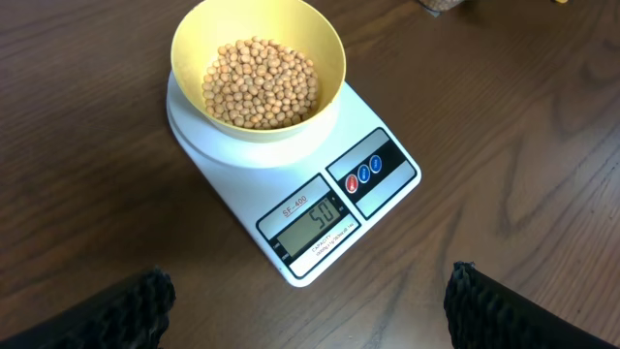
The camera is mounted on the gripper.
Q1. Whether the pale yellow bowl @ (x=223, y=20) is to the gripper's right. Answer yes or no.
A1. no

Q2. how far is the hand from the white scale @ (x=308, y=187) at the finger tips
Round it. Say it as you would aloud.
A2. sixteen centimetres

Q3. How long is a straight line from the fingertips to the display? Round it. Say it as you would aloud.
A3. sixteen centimetres

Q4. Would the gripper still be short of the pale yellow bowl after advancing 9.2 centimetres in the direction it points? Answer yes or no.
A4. yes

